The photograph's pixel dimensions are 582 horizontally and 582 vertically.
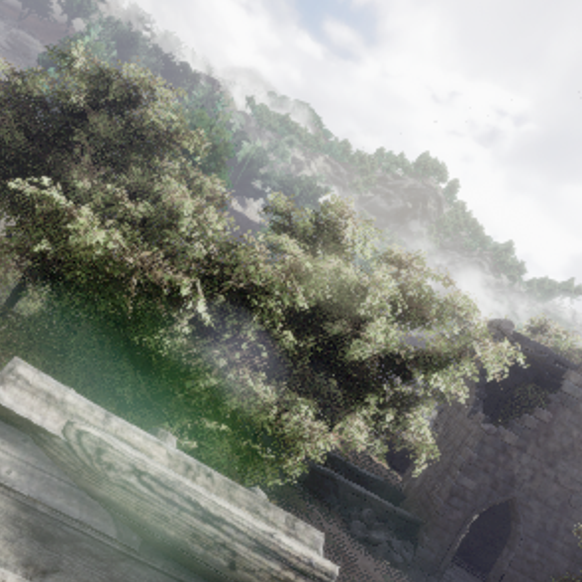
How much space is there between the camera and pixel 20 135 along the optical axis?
1791 centimetres

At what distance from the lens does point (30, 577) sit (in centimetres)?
328

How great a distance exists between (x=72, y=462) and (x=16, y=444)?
34 centimetres

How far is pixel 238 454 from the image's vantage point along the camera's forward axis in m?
10.0

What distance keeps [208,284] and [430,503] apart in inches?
640

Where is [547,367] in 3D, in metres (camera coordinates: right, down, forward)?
(9.86, 3.00, 24.16)

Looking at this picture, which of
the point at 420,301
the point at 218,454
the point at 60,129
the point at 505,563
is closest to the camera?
the point at 218,454

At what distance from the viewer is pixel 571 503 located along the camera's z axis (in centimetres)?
2176

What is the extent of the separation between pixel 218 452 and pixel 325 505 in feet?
43.8

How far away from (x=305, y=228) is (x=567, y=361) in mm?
18054

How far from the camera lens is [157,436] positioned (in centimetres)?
439

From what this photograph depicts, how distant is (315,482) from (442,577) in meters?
5.53

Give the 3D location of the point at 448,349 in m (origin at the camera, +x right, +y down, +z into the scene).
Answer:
(3.54, 1.36, 14.13)

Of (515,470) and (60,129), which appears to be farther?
(515,470)

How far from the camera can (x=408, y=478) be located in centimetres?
2695

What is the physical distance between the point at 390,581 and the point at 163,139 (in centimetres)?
1448

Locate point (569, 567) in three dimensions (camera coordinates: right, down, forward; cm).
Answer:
(977, 974, 2185)

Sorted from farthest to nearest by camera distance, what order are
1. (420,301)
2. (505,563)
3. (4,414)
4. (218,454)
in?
(505,563), (420,301), (218,454), (4,414)

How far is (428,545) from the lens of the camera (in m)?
21.9

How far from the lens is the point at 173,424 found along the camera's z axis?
10.4m

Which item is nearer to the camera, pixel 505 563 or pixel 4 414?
pixel 4 414

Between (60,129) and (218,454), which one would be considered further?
(60,129)

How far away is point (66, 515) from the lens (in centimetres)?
361
